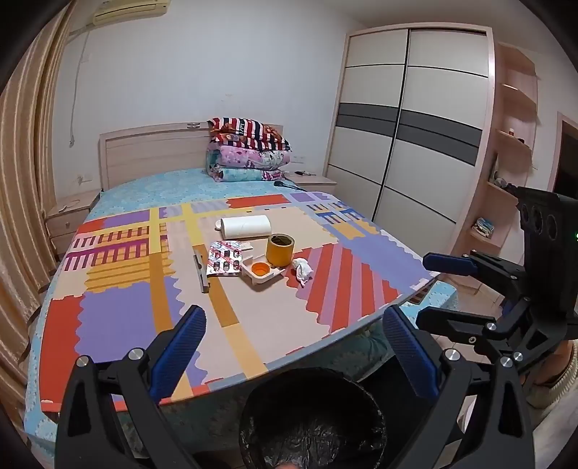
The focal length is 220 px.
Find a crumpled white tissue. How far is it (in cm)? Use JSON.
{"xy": [302, 270], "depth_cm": 36.8}
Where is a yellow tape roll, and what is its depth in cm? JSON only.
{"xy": [280, 249], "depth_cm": 37.4}
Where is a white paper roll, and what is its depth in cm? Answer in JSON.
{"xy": [245, 226], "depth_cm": 44.0}
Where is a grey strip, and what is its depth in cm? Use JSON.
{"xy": [201, 272], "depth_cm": 34.1}
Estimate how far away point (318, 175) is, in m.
2.46
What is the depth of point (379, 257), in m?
0.47
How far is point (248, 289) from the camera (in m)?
0.33
